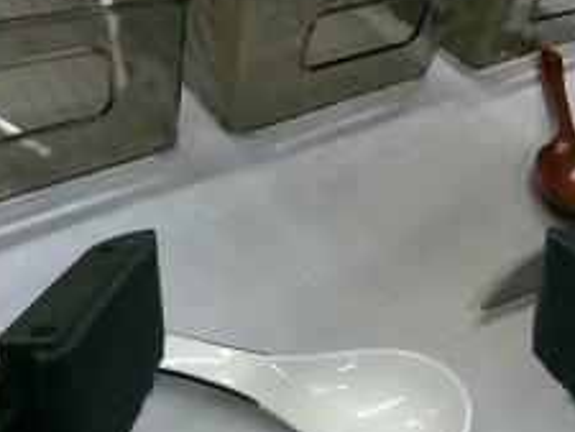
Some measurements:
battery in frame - no
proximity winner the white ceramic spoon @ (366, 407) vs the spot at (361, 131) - the white ceramic spoon @ (366, 407)
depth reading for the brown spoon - 11.2 in
